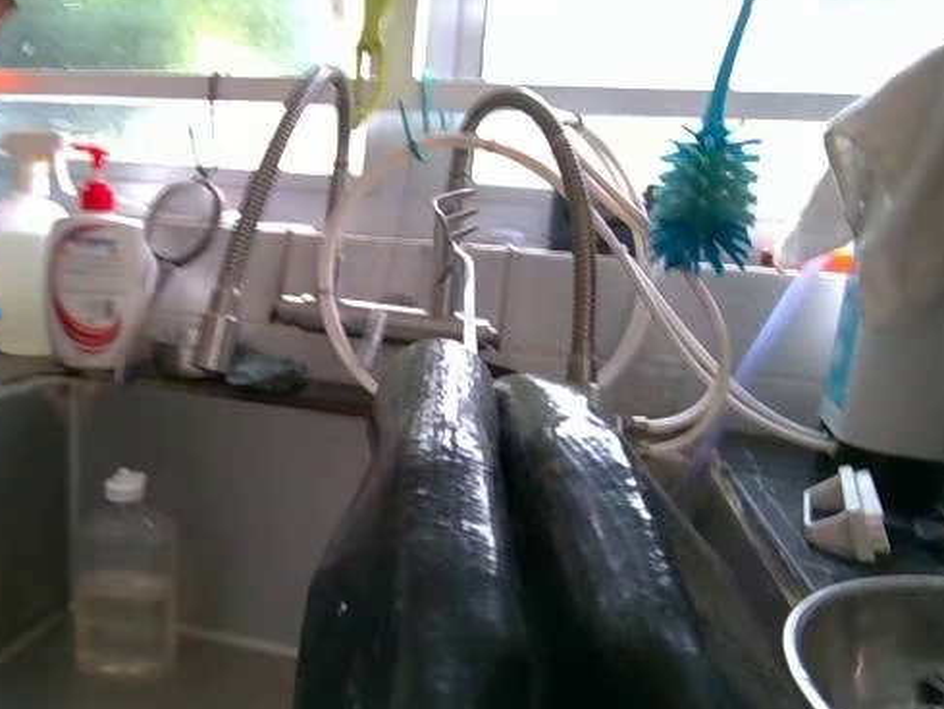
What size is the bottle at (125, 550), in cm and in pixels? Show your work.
Actual size ~ 17.2 cm
Endpoints: (125, 469), (125, 677)
Size in the image = 677 - 469 = 208 px
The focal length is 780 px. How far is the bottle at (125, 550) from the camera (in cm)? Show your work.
Distance = focal length * actual size / size in the image = 780 * 17.2 / 208 = 64.5 cm
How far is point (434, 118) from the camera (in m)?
0.622
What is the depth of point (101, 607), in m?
0.619
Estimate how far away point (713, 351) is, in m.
0.543
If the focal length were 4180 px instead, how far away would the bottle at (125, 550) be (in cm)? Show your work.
Distance = focal length * actual size / size in the image = 4180 * 17.2 / 208 = 345.7 cm
